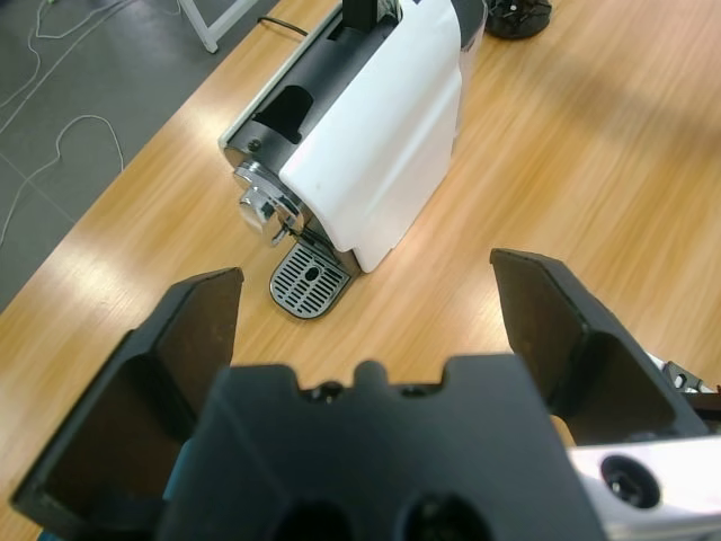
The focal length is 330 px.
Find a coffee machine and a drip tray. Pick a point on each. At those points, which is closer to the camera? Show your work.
Coffee machine: pixel (339, 151), depth ≈ 22.7 cm
Drip tray: pixel (309, 282), depth ≈ 39.7 cm
Comparison: 22.7 < 39.7
Closer to the camera: coffee machine
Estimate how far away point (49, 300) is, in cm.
46.5
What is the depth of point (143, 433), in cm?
7.2
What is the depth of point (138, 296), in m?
0.449
